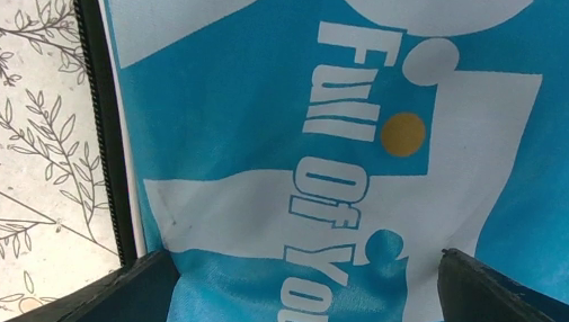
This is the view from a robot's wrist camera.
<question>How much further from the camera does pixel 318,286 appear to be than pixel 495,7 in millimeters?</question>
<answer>About 31 millimeters</answer>
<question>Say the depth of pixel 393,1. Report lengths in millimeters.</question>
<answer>About 111 millimeters</answer>
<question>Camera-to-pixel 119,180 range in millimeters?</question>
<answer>About 160 millimeters</answer>
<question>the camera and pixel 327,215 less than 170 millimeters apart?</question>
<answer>Yes</answer>
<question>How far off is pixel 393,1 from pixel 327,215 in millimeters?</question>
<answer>About 57 millimeters</answer>
